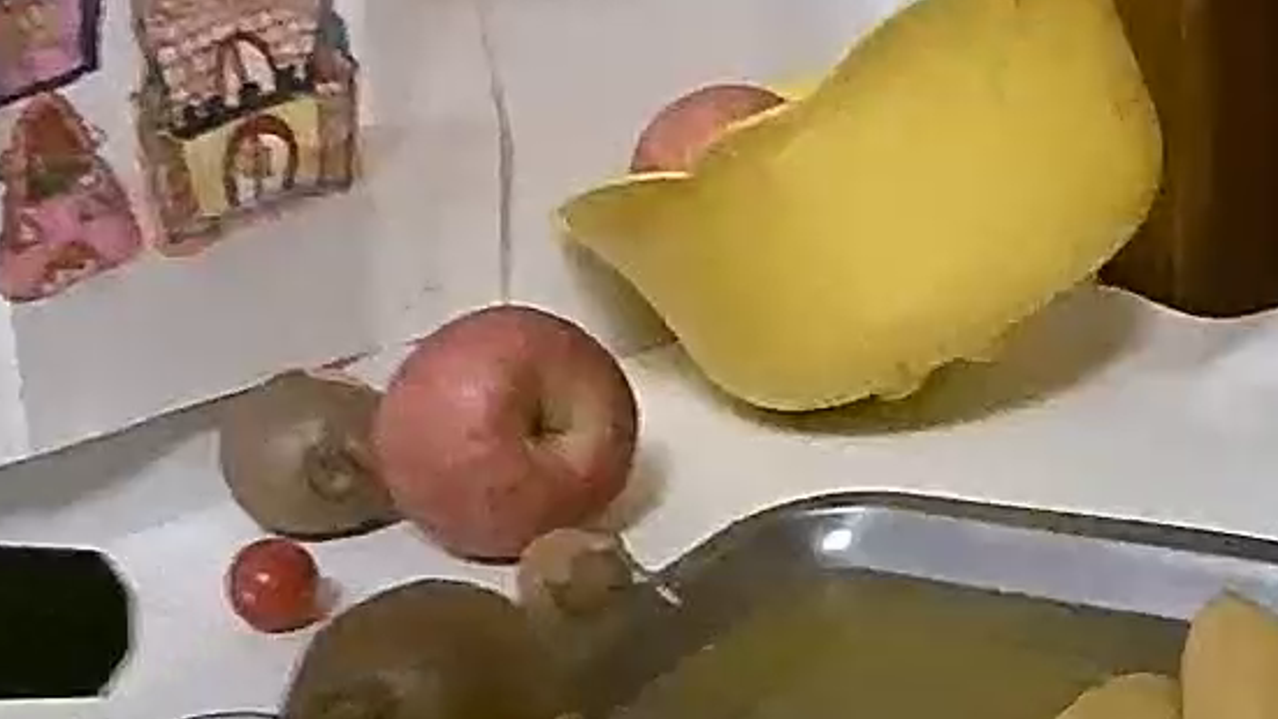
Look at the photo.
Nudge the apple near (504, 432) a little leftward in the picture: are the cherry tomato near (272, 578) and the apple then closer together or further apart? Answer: Closer together.
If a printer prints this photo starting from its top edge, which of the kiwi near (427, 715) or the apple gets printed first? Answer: The apple.
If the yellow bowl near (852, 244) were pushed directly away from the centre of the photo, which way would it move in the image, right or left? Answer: Right.
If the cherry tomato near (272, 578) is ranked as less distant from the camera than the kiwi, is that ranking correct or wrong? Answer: Wrong.
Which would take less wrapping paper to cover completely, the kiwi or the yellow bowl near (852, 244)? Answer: The kiwi.
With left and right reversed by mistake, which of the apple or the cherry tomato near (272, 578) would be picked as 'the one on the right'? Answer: The cherry tomato.
